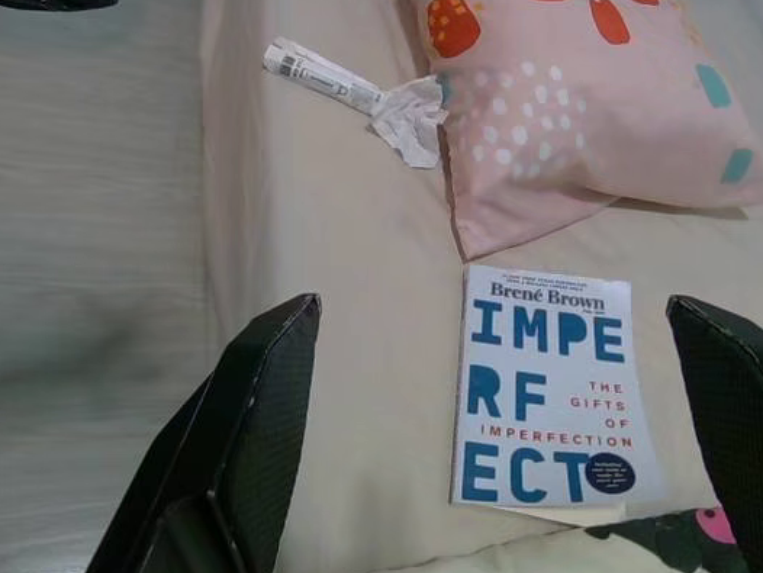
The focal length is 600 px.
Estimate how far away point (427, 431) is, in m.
0.447
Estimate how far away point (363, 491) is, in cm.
40.7
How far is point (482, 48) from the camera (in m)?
0.559
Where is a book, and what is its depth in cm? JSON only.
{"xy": [541, 388], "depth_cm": 48.4}
